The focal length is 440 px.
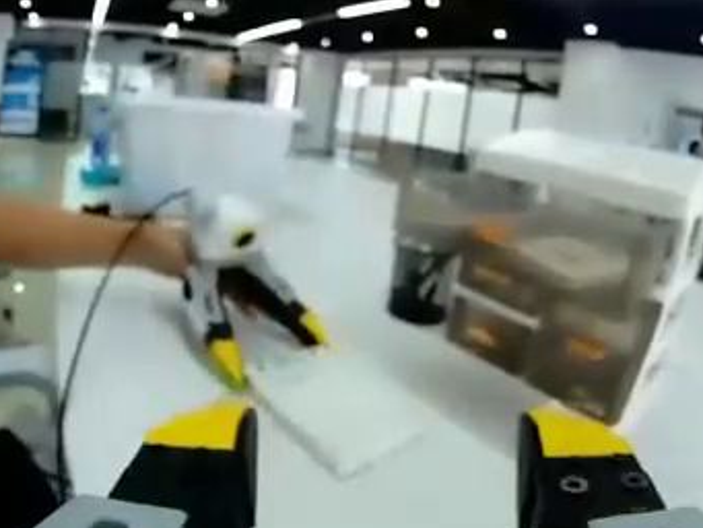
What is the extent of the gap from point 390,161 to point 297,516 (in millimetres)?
5264

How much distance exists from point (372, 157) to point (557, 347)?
513.6cm

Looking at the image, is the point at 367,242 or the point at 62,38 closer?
the point at 367,242

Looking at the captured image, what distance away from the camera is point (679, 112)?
3.552 meters

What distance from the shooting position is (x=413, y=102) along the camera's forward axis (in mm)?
5068

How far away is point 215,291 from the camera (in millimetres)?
406

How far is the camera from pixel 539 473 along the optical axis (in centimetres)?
8.0

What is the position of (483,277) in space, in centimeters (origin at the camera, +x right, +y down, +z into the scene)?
(13.4, 1.5, 43.4)

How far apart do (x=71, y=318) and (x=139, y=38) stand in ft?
19.883

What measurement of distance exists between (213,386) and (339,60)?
534.7 cm

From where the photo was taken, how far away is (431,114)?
505.5cm

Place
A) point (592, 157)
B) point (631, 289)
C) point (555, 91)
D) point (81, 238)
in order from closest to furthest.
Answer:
point (631, 289), point (592, 157), point (81, 238), point (555, 91)

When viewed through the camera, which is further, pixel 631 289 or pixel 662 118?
pixel 662 118

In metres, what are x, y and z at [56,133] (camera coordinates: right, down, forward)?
(-4.361, -1.716, 5.111)

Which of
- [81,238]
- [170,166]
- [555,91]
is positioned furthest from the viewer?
[555,91]

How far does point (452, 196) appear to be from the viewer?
32.6 centimetres

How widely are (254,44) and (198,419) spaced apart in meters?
5.776

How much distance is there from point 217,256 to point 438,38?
5459 millimetres

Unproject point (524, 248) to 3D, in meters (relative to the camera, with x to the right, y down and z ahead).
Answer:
(0.117, -0.009, 0.280)

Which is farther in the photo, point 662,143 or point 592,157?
point 662,143

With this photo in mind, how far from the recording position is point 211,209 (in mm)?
393

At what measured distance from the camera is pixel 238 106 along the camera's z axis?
2.646 ft

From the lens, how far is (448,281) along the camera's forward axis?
1.763ft
